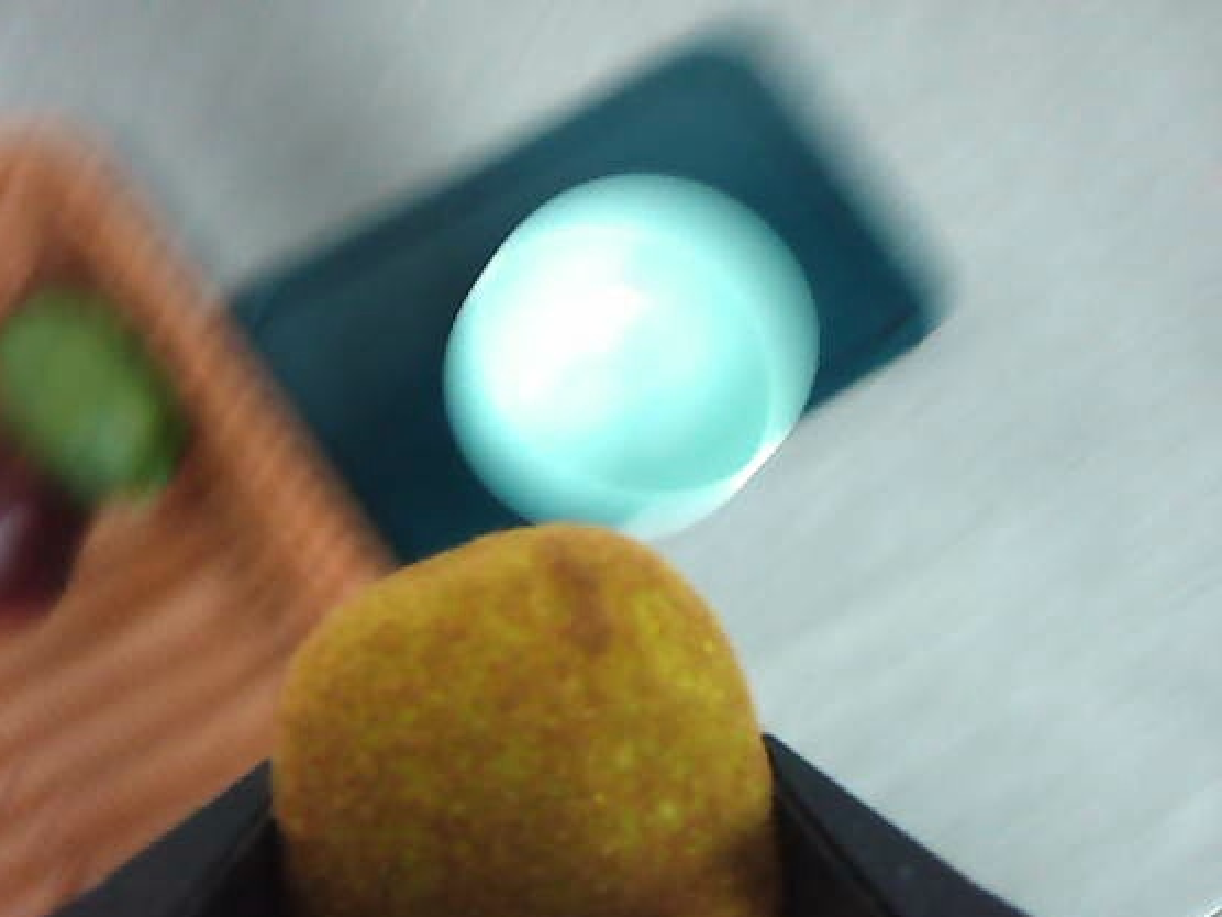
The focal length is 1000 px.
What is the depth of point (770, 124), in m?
0.43
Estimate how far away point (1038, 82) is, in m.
0.44
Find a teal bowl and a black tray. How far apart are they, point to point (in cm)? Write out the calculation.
Teal bowl: at (634, 346), depth ~ 39.6 cm
Black tray: at (350, 324), depth ~ 40.6 cm
Gap across the image ~ 11.5 cm
Depth gap = 40.6 - 39.6 = 1.0 cm
Total distance = sqrt(gap across the image**2 + depth gap**2) = sqrt(11.5**2 + 1.0**2) = 11.5 cm
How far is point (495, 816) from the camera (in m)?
0.09
